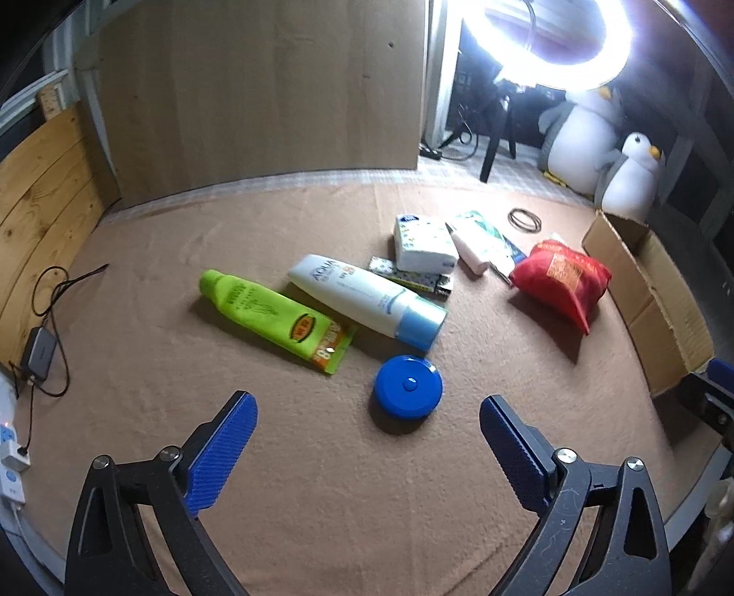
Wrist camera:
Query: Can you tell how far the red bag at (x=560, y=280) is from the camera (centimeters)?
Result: roughly 22.5 centimeters
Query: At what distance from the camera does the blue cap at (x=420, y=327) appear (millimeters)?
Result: roughly 211 millimeters
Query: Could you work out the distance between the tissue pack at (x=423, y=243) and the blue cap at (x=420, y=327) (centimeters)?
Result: roughly 8.3 centimeters
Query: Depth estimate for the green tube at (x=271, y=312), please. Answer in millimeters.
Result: roughly 230 millimeters
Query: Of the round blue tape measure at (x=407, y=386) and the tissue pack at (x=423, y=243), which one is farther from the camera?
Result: the tissue pack
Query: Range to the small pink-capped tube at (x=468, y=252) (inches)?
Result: roughly 10.9 inches
